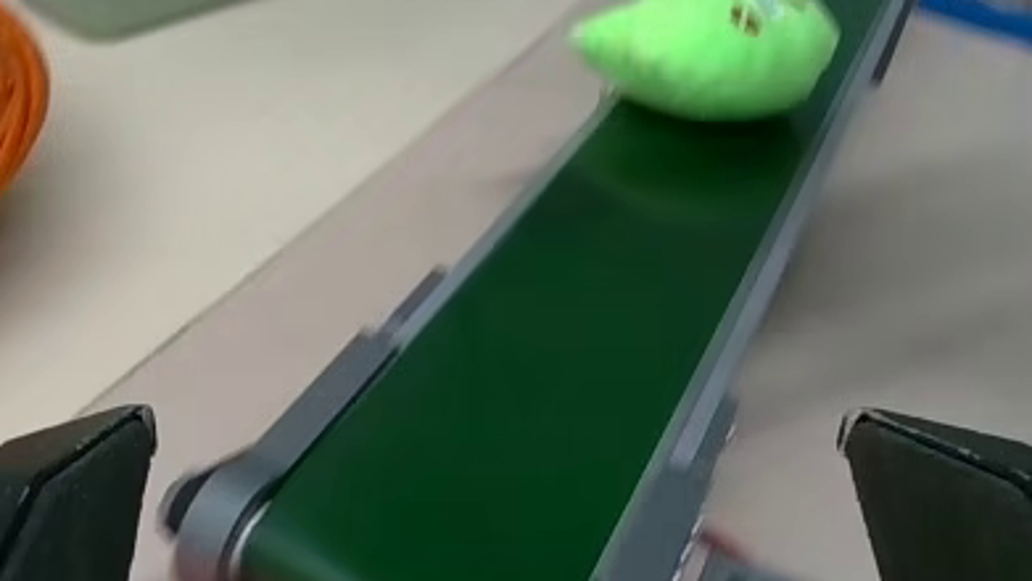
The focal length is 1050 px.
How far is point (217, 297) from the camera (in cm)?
41.8
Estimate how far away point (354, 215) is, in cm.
46.6
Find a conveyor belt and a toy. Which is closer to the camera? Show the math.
Conveyor belt: pixel (568, 405), depth ≈ 29.0 cm
Toy: pixel (713, 35), depth ≈ 38.8 cm
Compare the depths: 29.0 < 38.8
Answer: conveyor belt
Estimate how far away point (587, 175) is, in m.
0.375
